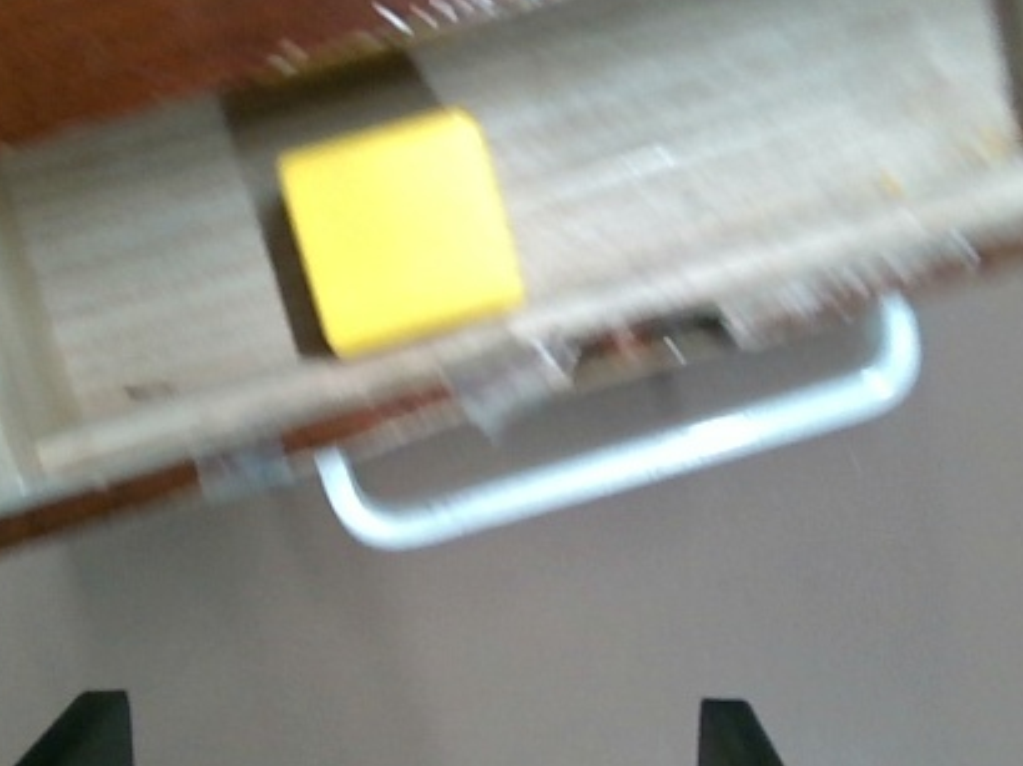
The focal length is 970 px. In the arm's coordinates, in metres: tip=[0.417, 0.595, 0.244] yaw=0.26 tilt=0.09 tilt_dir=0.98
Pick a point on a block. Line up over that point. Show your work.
Block: pixel (397, 235)
Going straight down, the gripper lands at: (418, 474)
Gap right in the picture ≈ -0.004 m
Gap up in the picture ≈ 0.089 m
Picture right, in the arm's axes = (cos(yaw), sin(yaw)) = (cos(0.26), sin(0.26)) = (0.966, 0.257)
Picture up, in the arm's axes = (-sin(yaw), cos(yaw)) = (-0.257, 0.966)
Move = gap right × picture right + gap up × picture up = -0.004 × (0.966, 0.257) + 0.089 × (-0.257, 0.966) = (-0.027, 0.085) m
New position = tip + move = (0.417, 0.595) + (-0.027, 0.085) = (0.390, 0.680) m
Length of the move = √((-0.027)² + 0.085²) = 0.089 m
Lined up to begin with (within 0.02 m)? 0.089 ≥ 0.02, so no
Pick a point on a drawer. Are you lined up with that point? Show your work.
Drawer: pixel (732, 93)
Going straight down, the gripper lands at: (418, 474)
Gap right in the picture ≈ 0.099 m
Gap up in the picture ≈ 0.135 m
Picture right, in the arm's axes = (cos(yaw), sin(yaw)) = (cos(0.26), sin(0.26)) = (0.966, 0.257)
Picture up, in the arm's axes = (-sin(yaw), cos(yaw)) = (-0.257, 0.966)
Move = gap right × picture right + gap up × picture up = 0.099 × (0.966, 0.257) + 0.135 × (-0.257, 0.966) = (0.061, 0.156) m
New position = tip + move = (0.417, 0.595) + (0.061, 0.156) = (0.478, 0.751) m
Length of the move = √(0.061² + 0.156²) = 0.168 m
Lined up (within 0.02 m)? 0.168 ≥ 0.02, so no
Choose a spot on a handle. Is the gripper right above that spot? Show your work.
Handle: pixel (630, 467)
Going straight down, the gripper lands at: (418, 474)
Gap right in the picture ≈ 0.065 m
Gap up in the picture ≈ 0.020 m
Picture right, in the arm's axes = (cos(yaw), sin(yaw)) = (cos(0.26), sin(0.26)) = (0.966, 0.257)
Picture up, in the arm's axes = (-sin(yaw), cos(yaw)) = (-0.257, 0.966)
Move = gap right × picture right + gap up × picture up = 0.065 × (0.966, 0.257) + 0.020 × (-0.257, 0.966) = (0.058, 0.036) m
New position = tip + move = (0.417, 0.595) + (0.058, 0.036) = (0.475, 0.631) m
Length of the move = √(0.058² + 0.036²) = 0.068 m
Lined up (within 0.02 m)? 0.068 ≥ 0.02, so no
